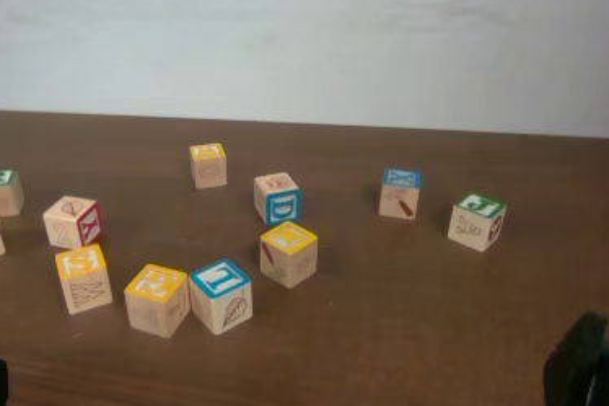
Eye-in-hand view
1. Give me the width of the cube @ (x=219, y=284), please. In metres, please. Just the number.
0.042
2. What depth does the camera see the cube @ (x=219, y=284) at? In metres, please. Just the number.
0.334
